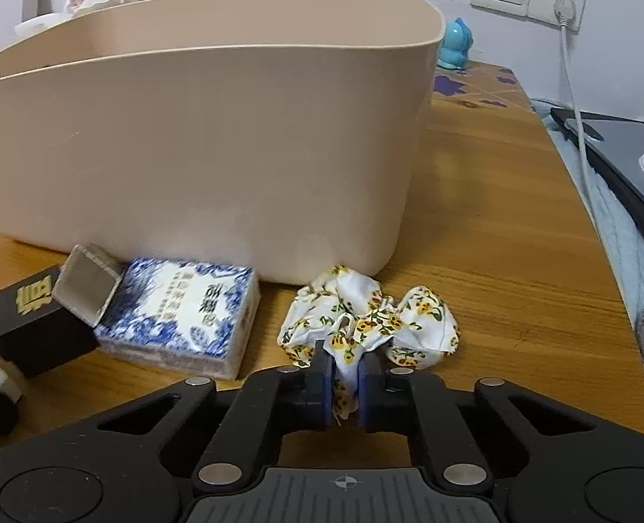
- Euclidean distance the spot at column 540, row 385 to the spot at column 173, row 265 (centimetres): 17.7
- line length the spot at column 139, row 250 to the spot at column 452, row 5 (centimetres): 55.8
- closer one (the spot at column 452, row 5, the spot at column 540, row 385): spot at column 540, row 385
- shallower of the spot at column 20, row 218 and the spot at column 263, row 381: spot at column 263, row 381
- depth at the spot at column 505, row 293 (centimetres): 20.4
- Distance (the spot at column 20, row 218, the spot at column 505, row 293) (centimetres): 28.2
